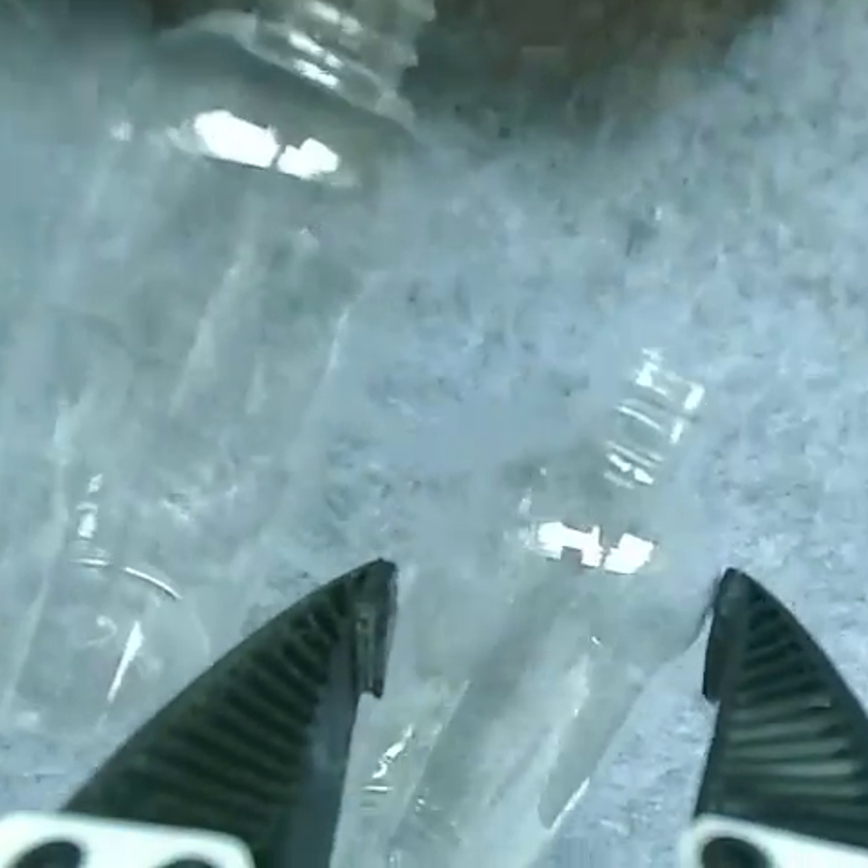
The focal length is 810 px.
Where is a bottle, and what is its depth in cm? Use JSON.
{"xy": [169, 353], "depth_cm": 12.9}
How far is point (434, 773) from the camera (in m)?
0.164
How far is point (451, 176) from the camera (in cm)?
11.7
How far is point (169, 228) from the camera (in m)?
0.121
